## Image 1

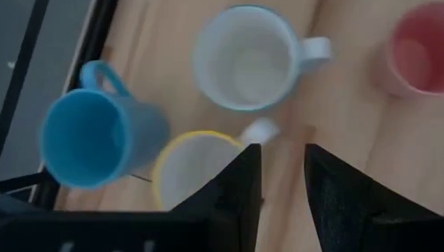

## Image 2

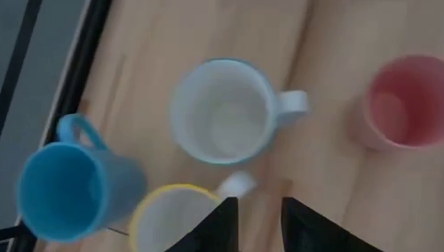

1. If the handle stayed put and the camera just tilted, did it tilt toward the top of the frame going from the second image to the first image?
No
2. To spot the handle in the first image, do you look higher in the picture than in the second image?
Yes
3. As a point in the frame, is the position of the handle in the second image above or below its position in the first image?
Below
